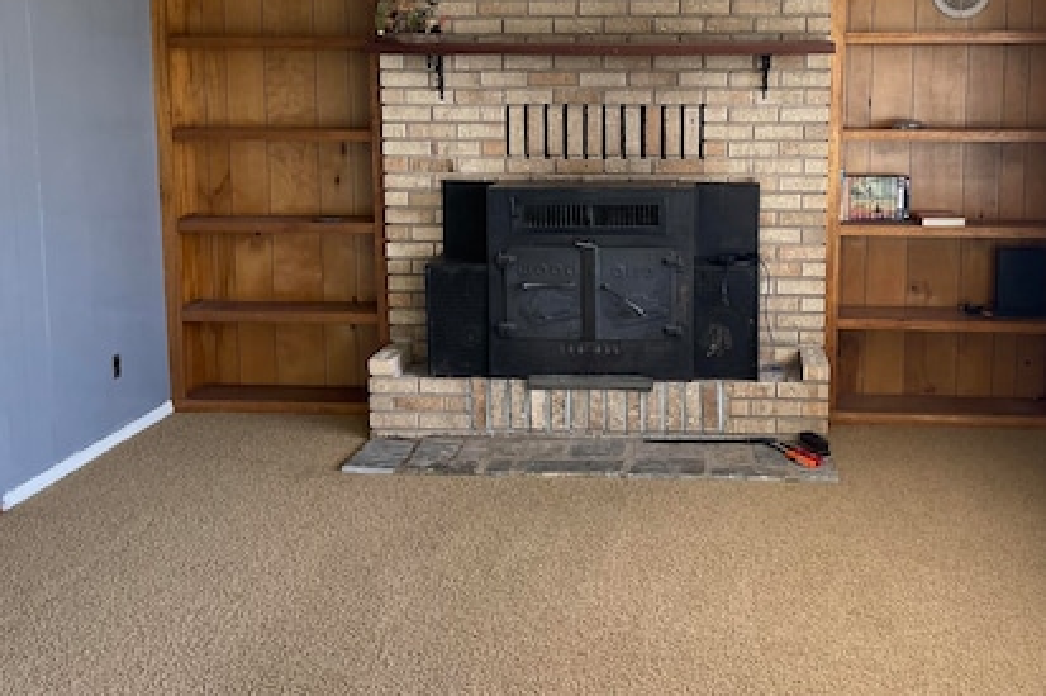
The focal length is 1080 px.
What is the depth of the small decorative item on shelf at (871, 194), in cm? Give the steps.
Edges: (841, 197), (910, 197)
True size ≈ 29.8 cm
Size in the image = 910 - 841 = 69 px
Depth = focal length × true size / size in the image = 1080 × 29.8 / 69 = 466.4 cm
